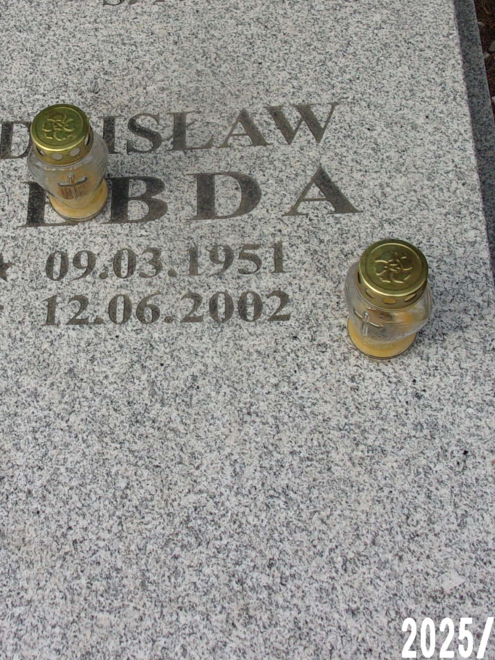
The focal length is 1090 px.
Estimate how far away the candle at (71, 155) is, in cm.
109.7
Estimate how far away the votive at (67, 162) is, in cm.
109.7
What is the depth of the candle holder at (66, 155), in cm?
109.7
